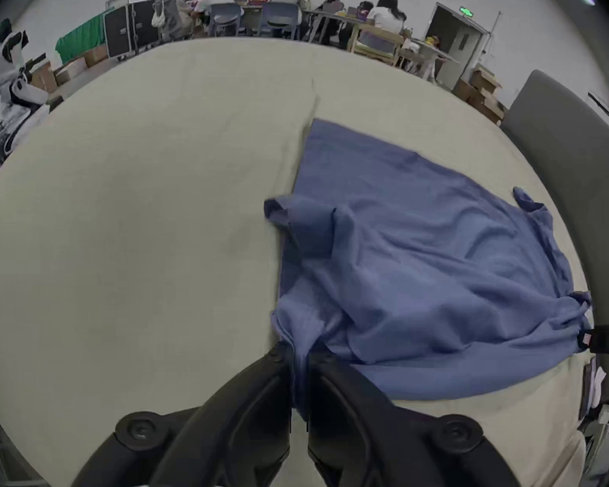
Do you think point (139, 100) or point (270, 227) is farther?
point (139, 100)

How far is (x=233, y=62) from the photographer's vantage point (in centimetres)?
43.0

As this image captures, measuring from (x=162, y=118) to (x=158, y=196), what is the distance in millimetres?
175

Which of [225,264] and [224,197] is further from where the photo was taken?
[224,197]

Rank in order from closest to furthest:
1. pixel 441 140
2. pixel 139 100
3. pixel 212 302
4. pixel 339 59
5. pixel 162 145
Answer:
1. pixel 212 302
2. pixel 162 145
3. pixel 139 100
4. pixel 441 140
5. pixel 339 59

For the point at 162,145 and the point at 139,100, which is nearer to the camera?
the point at 162,145

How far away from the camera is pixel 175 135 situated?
0.746 feet

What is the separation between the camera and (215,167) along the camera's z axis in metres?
0.207

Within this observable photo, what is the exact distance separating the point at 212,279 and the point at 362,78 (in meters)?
0.637

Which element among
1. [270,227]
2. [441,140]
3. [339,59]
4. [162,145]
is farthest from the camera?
[339,59]

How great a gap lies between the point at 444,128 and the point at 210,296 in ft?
1.903

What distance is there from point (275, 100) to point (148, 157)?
8.64 inches

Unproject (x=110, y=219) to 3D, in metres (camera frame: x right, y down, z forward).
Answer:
(-0.187, -0.025, 0.156)

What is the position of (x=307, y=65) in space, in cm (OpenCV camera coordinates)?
(1.1, -48.9, 47.3)

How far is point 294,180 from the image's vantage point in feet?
0.704

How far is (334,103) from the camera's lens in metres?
0.338

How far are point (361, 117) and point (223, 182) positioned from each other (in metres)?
0.271

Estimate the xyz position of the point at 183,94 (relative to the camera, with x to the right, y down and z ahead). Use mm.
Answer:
(-217, -275, 298)

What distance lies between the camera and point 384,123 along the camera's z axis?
0.334 meters

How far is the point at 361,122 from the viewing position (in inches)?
12.45

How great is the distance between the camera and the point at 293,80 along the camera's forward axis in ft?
1.242

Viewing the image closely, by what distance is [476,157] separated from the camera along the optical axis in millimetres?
379

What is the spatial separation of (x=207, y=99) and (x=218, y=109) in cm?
5.4
